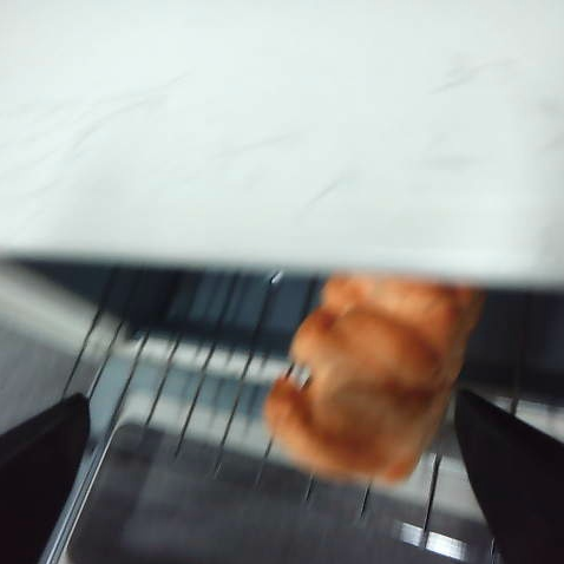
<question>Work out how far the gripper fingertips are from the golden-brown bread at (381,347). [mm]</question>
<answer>approximately 66 mm</answer>
